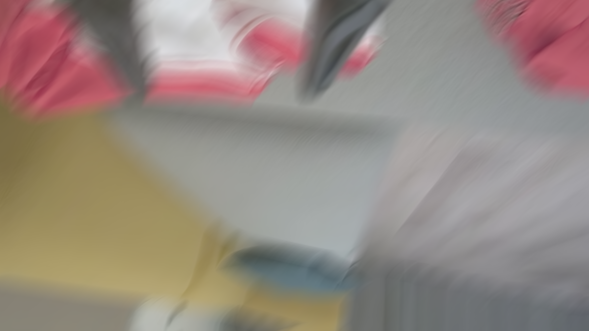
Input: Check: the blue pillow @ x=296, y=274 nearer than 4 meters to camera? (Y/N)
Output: Y
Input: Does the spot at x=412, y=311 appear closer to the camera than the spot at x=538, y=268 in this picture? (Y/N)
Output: N
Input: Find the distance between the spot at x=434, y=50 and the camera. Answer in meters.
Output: 0.32 meters
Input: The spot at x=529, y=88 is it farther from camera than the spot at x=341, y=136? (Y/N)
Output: N
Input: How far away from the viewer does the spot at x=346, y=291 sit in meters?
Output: 1.91 meters
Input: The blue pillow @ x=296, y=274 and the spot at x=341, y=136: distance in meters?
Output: 1.19 meters
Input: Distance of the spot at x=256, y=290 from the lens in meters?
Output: 2.80 meters
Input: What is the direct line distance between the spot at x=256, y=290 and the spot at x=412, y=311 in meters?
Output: 1.48 meters
